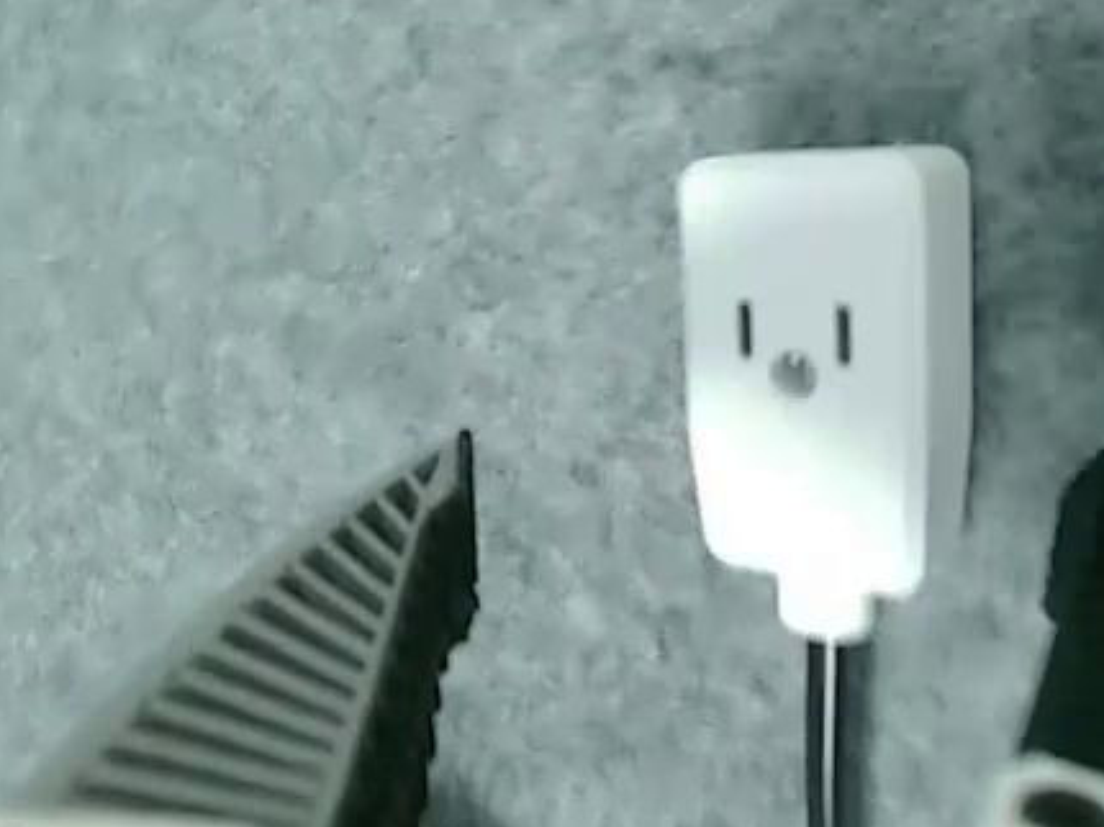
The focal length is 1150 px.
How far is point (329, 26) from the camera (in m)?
0.211
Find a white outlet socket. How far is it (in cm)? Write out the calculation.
Location: (822, 355)
Endpoints: (821, 151), (843, 641)
Size in pixels = sqrt((843 - 821)^2 + (641 - 151)^2) = 490 px
True size: about 6.0 cm
Depth = focal length * true size / size in pixels = 1150 * 6.0 / 490 = 14.1 cm
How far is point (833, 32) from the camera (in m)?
0.156
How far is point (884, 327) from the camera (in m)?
0.132
